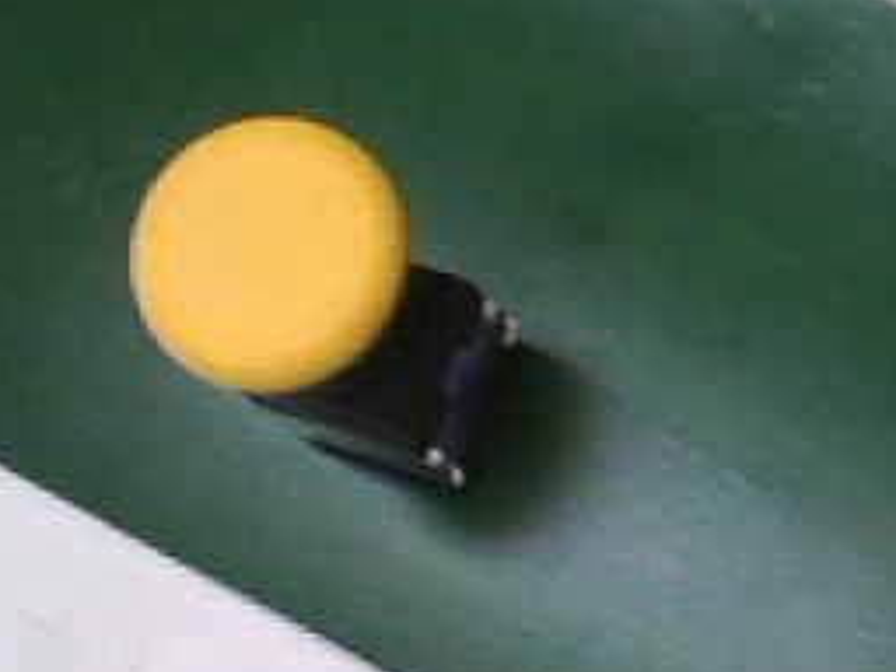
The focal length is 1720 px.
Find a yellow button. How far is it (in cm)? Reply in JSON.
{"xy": [271, 225], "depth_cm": 21.8}
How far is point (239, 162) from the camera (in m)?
0.220
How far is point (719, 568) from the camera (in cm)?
29.0
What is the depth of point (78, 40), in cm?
32.7
